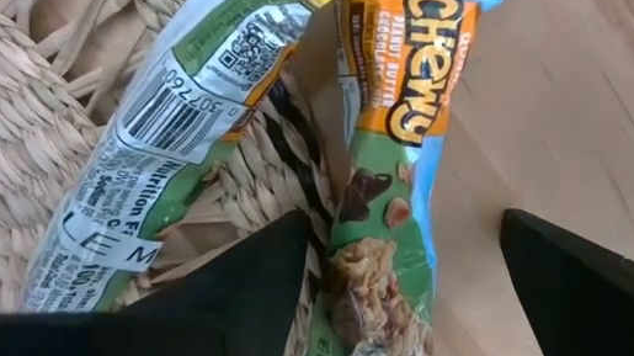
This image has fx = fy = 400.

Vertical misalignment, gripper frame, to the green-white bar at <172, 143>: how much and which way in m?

up 0.029

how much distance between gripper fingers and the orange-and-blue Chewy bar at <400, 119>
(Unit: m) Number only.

0.036

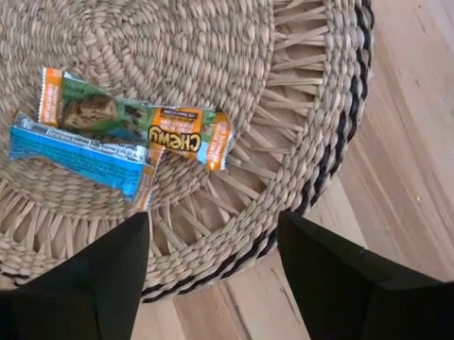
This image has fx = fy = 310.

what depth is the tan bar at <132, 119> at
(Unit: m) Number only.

0.194

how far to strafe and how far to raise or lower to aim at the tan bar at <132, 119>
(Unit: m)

left 0.043 / up 0.018

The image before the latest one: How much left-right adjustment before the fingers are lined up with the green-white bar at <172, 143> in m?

left 0.052

